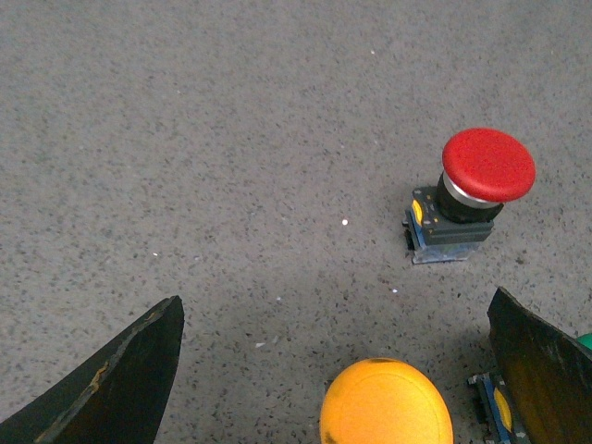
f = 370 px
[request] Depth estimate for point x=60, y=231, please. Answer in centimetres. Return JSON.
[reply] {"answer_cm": 21.8}
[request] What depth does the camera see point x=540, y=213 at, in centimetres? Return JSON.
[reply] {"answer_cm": 22.8}
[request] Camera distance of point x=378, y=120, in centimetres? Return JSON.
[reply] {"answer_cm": 26.9}
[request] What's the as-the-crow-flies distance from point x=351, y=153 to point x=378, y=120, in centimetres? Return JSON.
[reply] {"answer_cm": 3.9}
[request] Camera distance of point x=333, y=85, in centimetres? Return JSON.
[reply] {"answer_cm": 29.0}
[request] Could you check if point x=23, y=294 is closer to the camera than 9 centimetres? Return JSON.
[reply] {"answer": false}
